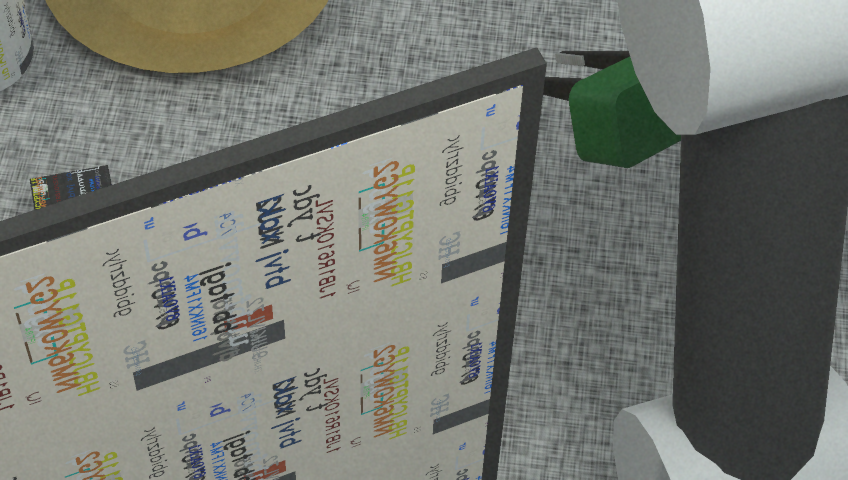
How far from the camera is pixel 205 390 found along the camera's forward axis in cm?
74.7

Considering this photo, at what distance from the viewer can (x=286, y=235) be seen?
68.3cm

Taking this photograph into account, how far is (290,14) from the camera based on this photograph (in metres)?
1.24

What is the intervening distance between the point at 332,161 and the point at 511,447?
454mm

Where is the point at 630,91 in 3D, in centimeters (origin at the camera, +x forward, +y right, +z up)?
(96.5, 10.6, 7.7)

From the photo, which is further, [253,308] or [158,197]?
[253,308]

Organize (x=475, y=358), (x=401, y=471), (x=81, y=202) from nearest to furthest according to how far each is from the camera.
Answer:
(x=81, y=202) < (x=475, y=358) < (x=401, y=471)

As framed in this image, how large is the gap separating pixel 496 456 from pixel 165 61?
0.43 meters

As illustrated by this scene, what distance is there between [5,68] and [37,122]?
4.0cm

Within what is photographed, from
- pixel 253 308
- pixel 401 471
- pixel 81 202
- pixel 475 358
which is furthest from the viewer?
pixel 401 471

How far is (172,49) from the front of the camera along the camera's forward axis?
1.23m

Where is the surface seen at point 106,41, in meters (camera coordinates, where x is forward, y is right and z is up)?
(1.225, -0.208, 0.130)

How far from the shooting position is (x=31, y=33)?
1.23m

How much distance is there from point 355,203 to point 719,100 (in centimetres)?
14.3

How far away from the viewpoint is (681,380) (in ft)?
2.84

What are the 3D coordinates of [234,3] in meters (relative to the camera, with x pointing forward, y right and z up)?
(1.259, -0.127, 0.159)

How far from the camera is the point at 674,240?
45.80 inches

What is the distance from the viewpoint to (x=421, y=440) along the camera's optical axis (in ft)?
2.83

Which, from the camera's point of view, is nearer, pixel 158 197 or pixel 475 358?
pixel 158 197

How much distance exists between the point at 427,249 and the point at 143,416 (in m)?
0.13

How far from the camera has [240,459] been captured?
806mm

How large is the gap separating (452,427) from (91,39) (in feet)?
1.57

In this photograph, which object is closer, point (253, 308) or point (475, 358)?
point (253, 308)
